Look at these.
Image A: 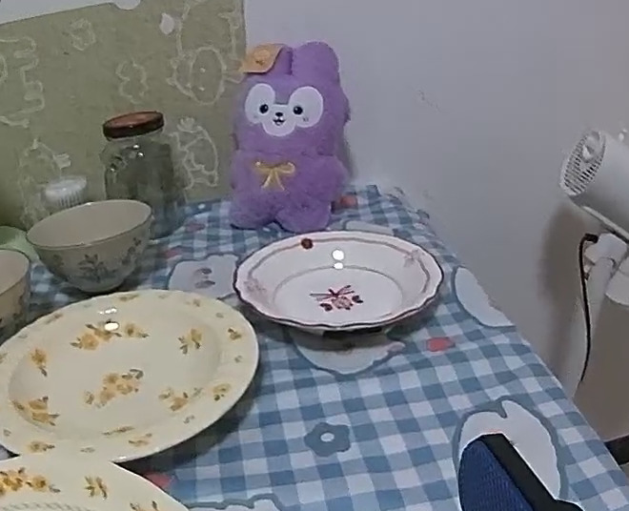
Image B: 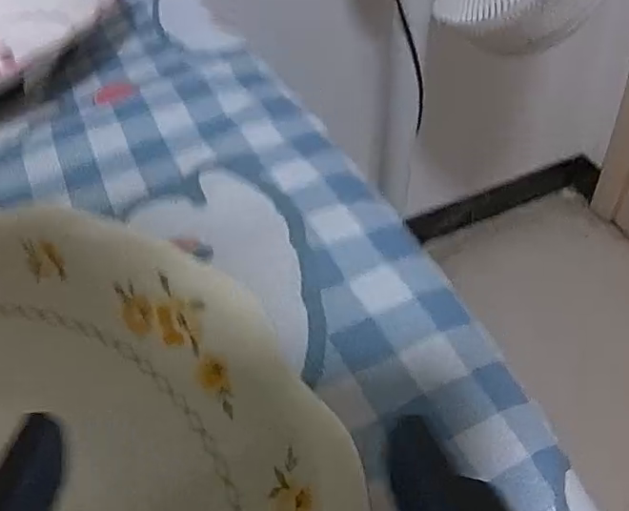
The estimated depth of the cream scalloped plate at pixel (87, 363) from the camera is 0.143 m.
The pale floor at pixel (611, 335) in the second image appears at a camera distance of 1.017 m.
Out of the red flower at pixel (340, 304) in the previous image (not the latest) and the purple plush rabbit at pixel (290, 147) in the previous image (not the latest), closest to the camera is the red flower.
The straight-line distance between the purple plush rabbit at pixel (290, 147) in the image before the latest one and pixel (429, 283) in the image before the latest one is 0.242 m.
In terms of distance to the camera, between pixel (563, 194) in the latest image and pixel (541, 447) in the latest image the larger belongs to pixel (563, 194) in the latest image.
